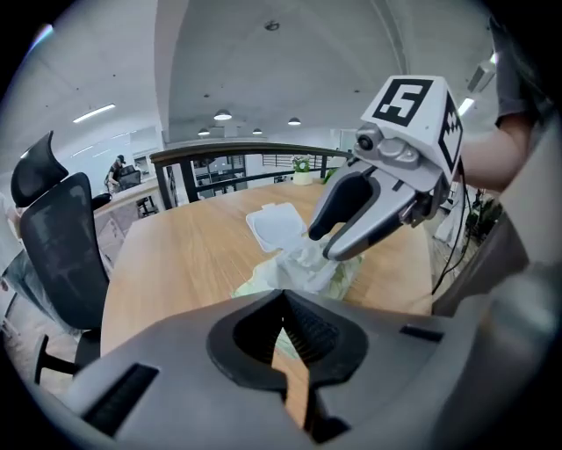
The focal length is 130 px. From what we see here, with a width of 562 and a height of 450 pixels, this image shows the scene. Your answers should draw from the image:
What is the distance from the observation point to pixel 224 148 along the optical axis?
0.67m

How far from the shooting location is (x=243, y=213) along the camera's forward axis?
430mm

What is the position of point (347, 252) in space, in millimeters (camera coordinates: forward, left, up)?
(106, -58, -25)

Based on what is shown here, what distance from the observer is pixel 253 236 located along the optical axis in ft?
1.02

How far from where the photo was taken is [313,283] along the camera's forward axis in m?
0.13

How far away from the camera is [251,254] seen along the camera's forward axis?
0.26m

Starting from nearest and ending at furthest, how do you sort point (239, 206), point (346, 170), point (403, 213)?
point (403, 213) < point (346, 170) < point (239, 206)

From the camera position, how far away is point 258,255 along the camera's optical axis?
0.835 feet

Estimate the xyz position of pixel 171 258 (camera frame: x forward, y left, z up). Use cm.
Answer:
(23.5, 23.4, -7.4)

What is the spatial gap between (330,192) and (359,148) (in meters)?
0.06

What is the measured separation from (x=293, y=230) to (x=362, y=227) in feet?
0.35

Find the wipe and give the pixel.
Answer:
(303, 258)

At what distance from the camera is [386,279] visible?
189 mm

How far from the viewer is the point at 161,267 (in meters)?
0.21

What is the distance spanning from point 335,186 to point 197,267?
26.6 cm

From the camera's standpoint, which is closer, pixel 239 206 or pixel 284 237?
pixel 284 237

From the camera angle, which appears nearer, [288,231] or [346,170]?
[346,170]

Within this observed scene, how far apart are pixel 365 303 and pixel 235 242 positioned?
10.78 inches
